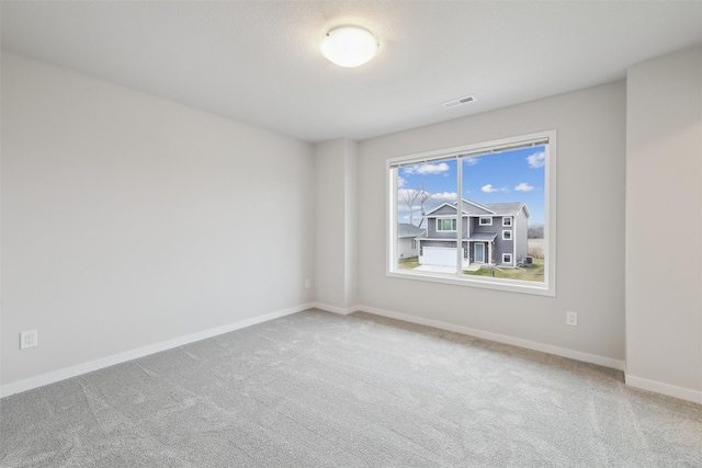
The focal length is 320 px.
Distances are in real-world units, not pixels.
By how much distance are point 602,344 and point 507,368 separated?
3.00ft

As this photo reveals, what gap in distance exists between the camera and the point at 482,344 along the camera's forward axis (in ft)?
10.7

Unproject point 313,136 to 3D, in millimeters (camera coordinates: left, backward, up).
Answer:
(519, -4340, 1339)

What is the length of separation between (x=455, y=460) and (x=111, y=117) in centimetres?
359

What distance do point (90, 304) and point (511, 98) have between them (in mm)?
4195

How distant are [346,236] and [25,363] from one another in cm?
325

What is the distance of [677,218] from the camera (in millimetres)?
2244

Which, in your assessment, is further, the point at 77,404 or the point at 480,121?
the point at 480,121

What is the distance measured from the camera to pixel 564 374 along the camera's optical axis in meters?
2.60

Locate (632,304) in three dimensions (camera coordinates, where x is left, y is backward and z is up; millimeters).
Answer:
(-2152, -2420, -537)

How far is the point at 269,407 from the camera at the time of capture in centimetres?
213

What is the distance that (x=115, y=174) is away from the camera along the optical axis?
278cm

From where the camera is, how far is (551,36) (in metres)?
2.07

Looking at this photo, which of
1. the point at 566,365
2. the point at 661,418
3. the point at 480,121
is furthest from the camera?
the point at 480,121

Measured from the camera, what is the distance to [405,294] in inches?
163

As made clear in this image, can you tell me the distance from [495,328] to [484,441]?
1.78m

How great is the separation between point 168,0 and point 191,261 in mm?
2332

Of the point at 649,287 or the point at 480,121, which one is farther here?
the point at 480,121

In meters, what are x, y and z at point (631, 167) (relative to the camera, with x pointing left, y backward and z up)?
(-2.14, -2.42, 0.51)

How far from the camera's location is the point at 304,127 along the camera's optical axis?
395cm

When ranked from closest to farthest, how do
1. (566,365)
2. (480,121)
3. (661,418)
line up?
(661,418), (566,365), (480,121)

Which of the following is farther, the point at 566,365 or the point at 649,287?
the point at 566,365

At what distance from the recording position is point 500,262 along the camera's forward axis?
3.53m
